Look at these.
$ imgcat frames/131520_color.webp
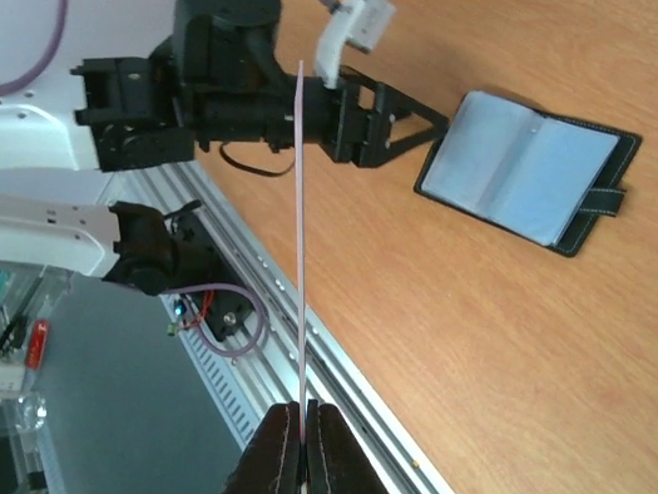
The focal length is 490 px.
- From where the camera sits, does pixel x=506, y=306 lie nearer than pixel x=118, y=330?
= yep
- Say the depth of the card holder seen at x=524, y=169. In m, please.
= 0.415
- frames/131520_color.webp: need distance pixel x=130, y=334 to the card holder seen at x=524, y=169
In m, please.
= 0.565
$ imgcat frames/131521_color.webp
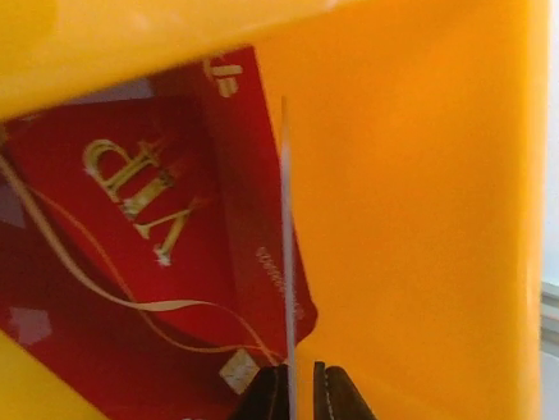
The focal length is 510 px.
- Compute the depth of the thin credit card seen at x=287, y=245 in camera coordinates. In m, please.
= 0.125
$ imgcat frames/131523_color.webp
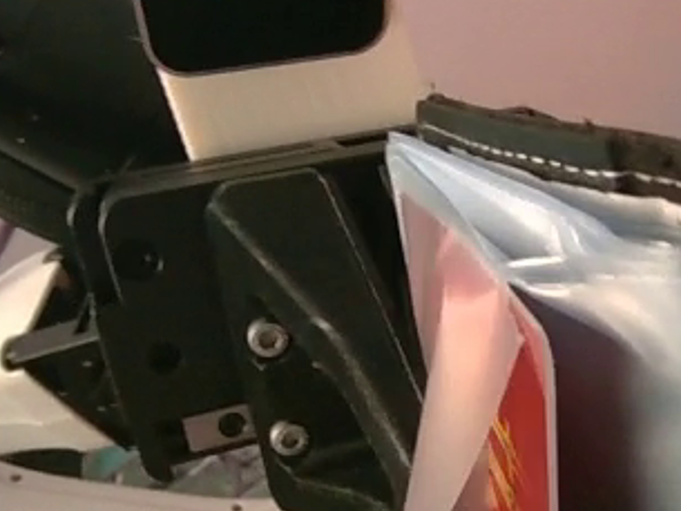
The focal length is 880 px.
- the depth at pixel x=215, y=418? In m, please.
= 0.186
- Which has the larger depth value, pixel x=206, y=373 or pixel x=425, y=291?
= pixel x=206, y=373
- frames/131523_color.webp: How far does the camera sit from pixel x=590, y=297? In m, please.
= 0.071
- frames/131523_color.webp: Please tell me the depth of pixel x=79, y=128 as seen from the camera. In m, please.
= 0.229
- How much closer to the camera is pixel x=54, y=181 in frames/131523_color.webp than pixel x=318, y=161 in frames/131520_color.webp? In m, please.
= 0.319
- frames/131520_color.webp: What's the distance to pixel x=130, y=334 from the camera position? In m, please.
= 0.700
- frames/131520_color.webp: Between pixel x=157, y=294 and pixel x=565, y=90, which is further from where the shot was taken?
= pixel x=157, y=294
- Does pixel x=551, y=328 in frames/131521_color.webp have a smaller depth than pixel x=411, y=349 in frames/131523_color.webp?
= nope
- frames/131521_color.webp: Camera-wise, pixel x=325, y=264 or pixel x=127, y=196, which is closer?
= pixel x=127, y=196
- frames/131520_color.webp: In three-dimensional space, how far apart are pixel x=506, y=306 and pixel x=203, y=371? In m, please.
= 0.367
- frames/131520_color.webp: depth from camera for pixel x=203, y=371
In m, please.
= 0.596
